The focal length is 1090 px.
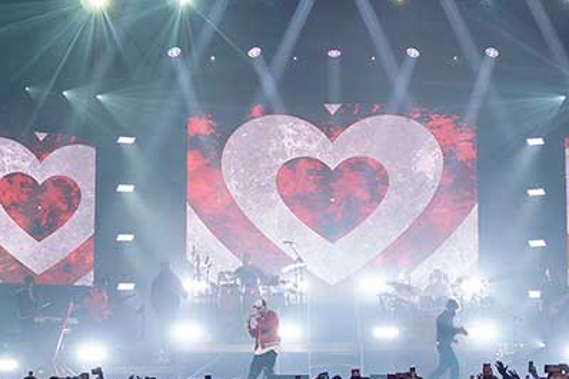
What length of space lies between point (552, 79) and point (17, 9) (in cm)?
1150

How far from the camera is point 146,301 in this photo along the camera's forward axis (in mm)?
23447

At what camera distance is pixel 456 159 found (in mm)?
24057

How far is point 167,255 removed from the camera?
79.5 feet

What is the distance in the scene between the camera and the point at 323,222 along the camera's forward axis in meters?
23.9

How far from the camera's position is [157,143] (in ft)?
80.4

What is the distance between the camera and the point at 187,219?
24.3 meters

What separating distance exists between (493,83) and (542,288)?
479 cm

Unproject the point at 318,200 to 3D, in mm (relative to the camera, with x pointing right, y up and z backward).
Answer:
(743, -250, -23996)

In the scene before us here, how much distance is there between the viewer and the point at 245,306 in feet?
73.9

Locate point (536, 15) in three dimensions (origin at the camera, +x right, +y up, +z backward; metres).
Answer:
(5.30, 3.66, -22.68)

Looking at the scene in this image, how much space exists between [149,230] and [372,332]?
5513 millimetres

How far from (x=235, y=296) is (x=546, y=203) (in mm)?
7161

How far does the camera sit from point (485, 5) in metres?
23.0

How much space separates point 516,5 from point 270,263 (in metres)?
7.67

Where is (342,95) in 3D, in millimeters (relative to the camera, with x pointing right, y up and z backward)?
(1296, 2108, -24314)

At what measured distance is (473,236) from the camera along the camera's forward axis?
2393 centimetres

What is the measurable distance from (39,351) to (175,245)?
3.96m
